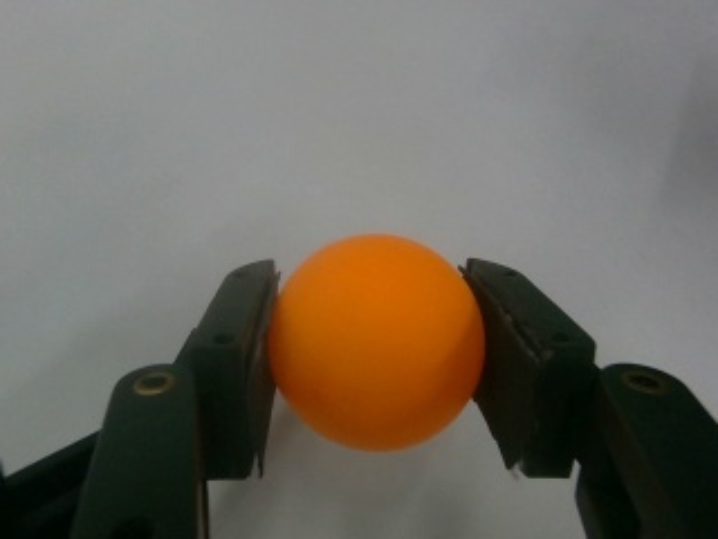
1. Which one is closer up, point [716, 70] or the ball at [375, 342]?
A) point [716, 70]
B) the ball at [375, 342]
B) the ball at [375, 342]
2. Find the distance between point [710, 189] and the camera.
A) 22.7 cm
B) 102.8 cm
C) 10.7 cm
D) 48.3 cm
A) 22.7 cm
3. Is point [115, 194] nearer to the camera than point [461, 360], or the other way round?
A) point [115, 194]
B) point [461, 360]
B) point [461, 360]
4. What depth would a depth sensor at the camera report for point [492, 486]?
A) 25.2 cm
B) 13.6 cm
B) 13.6 cm
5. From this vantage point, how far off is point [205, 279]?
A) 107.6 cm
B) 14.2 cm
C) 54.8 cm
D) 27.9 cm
B) 14.2 cm
